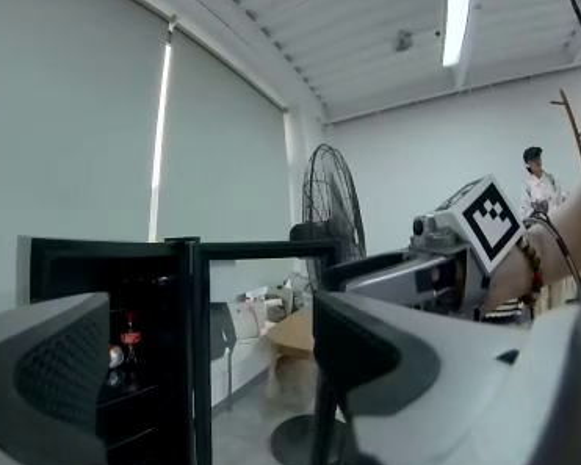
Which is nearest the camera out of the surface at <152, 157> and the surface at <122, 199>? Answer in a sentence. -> Of the surface at <122, 199> and the surface at <152, 157>, the one nearer the lens is the surface at <122, 199>.
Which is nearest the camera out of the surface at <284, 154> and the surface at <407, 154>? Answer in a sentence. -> Of the surface at <407, 154> and the surface at <284, 154>, the one nearer the lens is the surface at <284, 154>.
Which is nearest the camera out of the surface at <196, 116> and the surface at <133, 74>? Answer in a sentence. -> Of the surface at <133, 74> and the surface at <196, 116>, the one nearer the lens is the surface at <133, 74>.
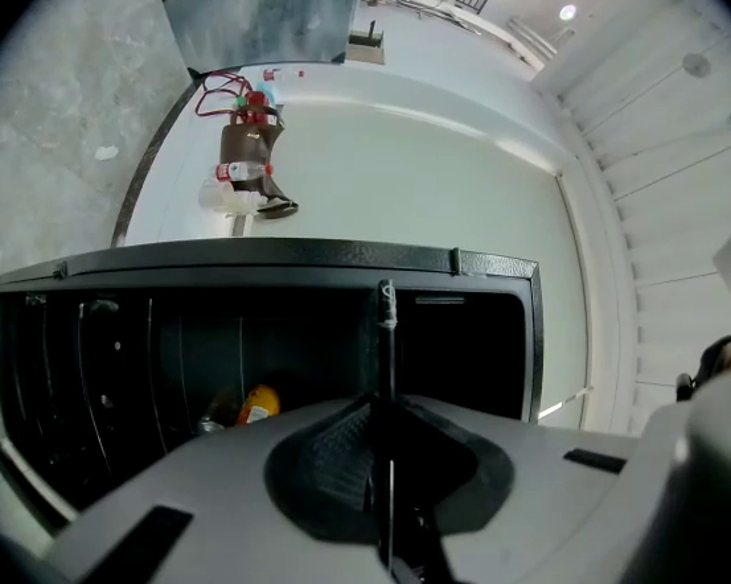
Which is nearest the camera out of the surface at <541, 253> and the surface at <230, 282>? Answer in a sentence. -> Of the surface at <230, 282> and the surface at <541, 253>, the one nearer the lens is the surface at <230, 282>.
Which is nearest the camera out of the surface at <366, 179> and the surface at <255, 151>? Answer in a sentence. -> Of the surface at <255, 151> and the surface at <366, 179>, the one nearer the lens is the surface at <255, 151>.
